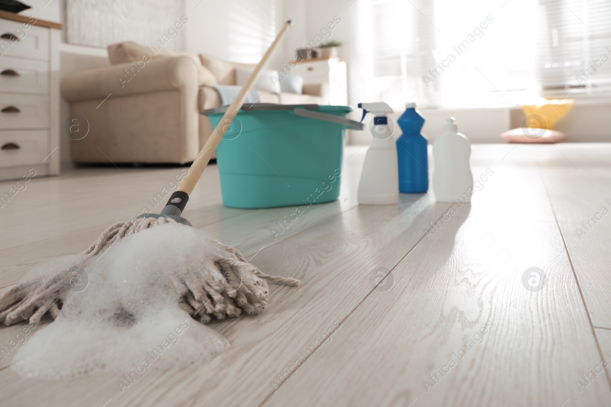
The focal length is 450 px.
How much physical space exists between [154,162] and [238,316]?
7.37ft

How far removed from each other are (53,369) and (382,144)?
2.98 feet

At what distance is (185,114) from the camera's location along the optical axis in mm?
2408

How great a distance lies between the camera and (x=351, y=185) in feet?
5.19

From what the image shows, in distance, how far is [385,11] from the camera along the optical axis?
184 inches

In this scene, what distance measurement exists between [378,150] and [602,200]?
1.85 feet

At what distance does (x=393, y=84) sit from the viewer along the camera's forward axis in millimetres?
4734

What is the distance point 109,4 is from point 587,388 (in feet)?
10.4

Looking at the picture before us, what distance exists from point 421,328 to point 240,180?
0.80 metres

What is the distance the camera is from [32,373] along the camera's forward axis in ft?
1.13

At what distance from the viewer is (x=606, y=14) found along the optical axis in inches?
156

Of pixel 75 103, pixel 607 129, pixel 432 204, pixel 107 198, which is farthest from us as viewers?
pixel 607 129

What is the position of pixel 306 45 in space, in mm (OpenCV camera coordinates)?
(6, -1710, 4898)

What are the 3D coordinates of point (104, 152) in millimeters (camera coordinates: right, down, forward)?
(-1176, -302, 2648)

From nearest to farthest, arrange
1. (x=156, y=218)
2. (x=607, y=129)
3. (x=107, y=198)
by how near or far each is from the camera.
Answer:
1. (x=156, y=218)
2. (x=107, y=198)
3. (x=607, y=129)

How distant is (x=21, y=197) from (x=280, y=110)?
89 centimetres

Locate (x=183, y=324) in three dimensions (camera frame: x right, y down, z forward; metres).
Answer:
(-0.11, 0.11, 0.40)

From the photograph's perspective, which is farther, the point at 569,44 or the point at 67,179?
the point at 569,44

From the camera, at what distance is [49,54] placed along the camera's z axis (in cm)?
201

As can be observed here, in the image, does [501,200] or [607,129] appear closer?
[501,200]

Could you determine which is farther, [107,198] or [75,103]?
[75,103]

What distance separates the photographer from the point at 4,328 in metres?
0.43

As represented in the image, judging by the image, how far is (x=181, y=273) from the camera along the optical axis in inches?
17.6
